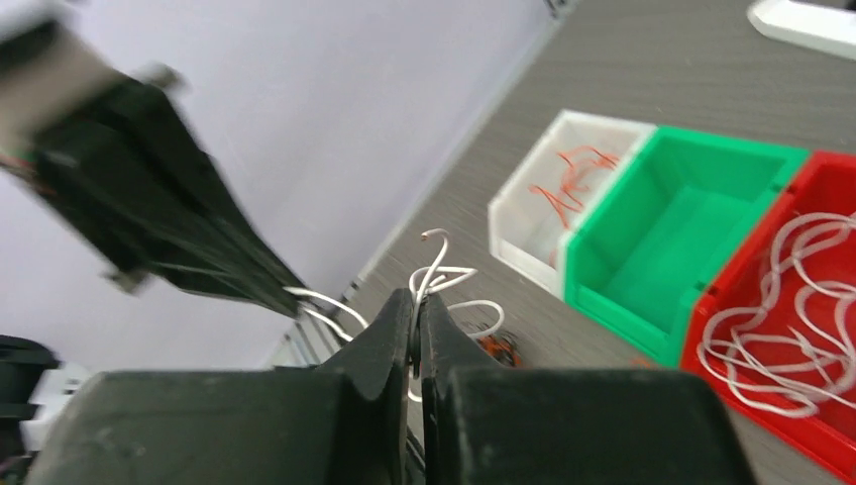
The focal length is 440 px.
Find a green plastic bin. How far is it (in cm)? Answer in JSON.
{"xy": [700, 186], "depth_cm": 42.0}
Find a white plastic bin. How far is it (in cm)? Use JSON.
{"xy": [530, 234], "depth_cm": 53.1}
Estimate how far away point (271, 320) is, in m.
0.779
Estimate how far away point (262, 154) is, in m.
0.670
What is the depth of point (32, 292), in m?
0.587
